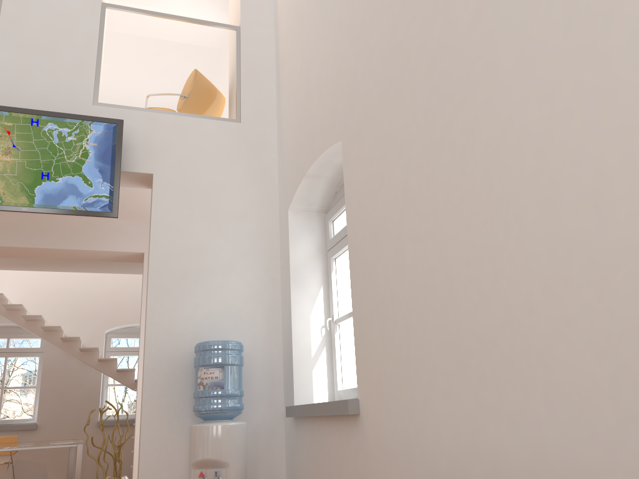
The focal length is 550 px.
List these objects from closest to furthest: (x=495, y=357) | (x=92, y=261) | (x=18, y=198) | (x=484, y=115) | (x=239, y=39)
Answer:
(x=495, y=357), (x=484, y=115), (x=18, y=198), (x=239, y=39), (x=92, y=261)

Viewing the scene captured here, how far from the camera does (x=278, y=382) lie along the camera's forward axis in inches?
181

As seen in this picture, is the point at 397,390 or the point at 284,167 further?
the point at 284,167

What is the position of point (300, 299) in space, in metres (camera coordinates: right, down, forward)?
(-0.16, 0.50, 4.57)

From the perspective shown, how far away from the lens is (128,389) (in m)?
12.0

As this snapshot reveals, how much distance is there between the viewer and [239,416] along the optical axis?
443cm

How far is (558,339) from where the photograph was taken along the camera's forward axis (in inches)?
66.3

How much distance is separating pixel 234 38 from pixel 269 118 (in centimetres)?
92

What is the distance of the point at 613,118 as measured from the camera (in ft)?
5.04

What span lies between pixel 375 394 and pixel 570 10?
1.99 metres

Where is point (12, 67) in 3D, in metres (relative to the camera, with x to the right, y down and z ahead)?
(-2.61, -1.47, 4.70)

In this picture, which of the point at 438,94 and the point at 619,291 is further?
the point at 438,94

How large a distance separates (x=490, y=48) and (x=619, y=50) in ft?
2.07

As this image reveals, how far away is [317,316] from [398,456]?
202 centimetres

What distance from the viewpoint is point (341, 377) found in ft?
14.3

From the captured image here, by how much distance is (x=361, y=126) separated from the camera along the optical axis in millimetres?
3288

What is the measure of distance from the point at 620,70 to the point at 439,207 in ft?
3.23

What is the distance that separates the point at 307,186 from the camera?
14.8ft

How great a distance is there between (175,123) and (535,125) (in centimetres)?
384

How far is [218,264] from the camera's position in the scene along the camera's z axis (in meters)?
4.76

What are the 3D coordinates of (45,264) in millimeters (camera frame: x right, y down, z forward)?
(-4328, 400, 8753)

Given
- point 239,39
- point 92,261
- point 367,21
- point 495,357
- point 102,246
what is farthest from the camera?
point 92,261
